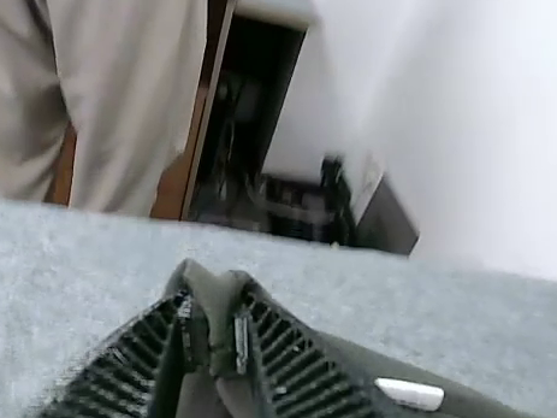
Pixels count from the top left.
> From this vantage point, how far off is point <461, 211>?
124.8 cm
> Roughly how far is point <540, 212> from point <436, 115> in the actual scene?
47.5 cm
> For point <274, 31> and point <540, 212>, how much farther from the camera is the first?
72.3 cm
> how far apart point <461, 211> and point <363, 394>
121.9 cm
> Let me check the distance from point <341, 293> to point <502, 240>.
59.7 cm
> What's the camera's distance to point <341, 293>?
61.7 cm
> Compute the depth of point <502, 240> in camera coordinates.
109.3 cm
